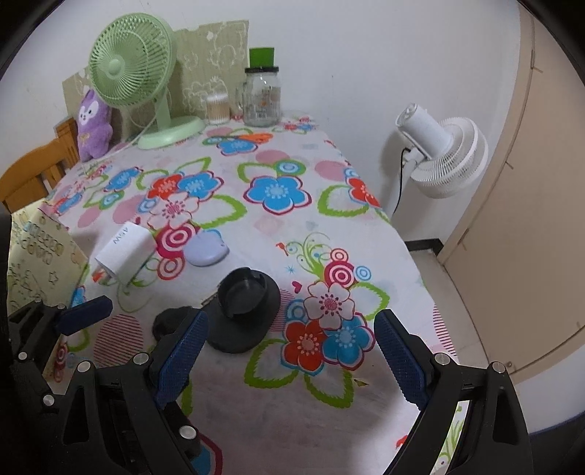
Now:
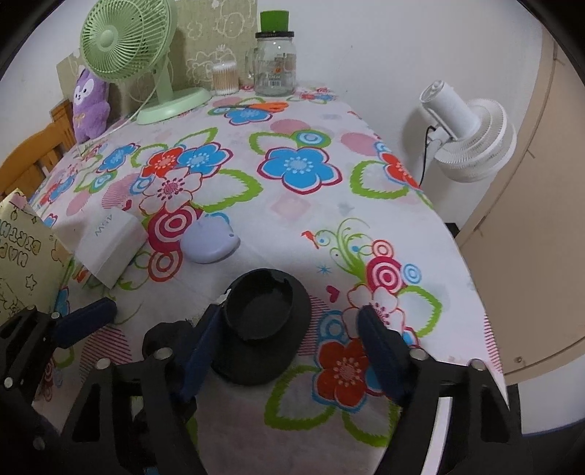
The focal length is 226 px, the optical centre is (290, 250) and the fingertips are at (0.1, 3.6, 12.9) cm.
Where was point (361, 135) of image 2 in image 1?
[334, 162]
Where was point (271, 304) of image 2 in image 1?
[250, 292]
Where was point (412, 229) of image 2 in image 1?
[367, 239]
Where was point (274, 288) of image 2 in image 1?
[252, 281]
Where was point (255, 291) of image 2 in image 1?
[239, 283]
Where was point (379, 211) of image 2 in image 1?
[339, 226]
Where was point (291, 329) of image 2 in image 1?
[264, 310]
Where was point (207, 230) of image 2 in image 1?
[203, 241]
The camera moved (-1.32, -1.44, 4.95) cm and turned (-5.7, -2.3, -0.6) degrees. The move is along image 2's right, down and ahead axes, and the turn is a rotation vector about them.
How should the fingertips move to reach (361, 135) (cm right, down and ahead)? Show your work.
In image 1: (334, 162)
Lens distortion: too large to triangulate
Estimated depth ≈ 26.4 cm
Right of the camera ≈ 9.5 cm
Down from the camera ≈ -15.5 cm
Offset = (right, down, depth) - fingertips = (9.5, -15.5, 26.4) - (0.1, 3.6, 12.9) = (9.4, -19.1, 13.5) cm
Would the fingertips close on that exact spot? no
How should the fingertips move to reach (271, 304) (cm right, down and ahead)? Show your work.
In image 1: (250, 292)
Lens distortion: small
With the camera's turn undone = (250, 292) rotated by (5.7, 2.3, 0.6) degrees = (259, 269)
Shift in y = 269 - 304 = -35 px
Pixels from centre = 269 - 250 = 19 px
Depth = (focal length · move down - pixels from centre · move ahead) / shift = (226 · (-1.44) - 19 · 4.95) / (-35) = (-325.44 - 94.05) / (-35) = -419.49 / (-35) = 12.0 cm
Right of the camera = (x - centre x) · depth / focal length = (271 - 290) · 12.0 / 226 = -1.0 cm
Down from the camera = (y - centre y) · depth / focal length = (304 - 250) · 12.0 / 226 = 2.9 cm
Offset = (right, down, depth) - fingertips = (-1.0, 2.9, 12.0) - (0.1, 3.6, 12.9) = (-1.1, -0.7, -0.9) cm
Would the fingertips close on that exact spot? yes
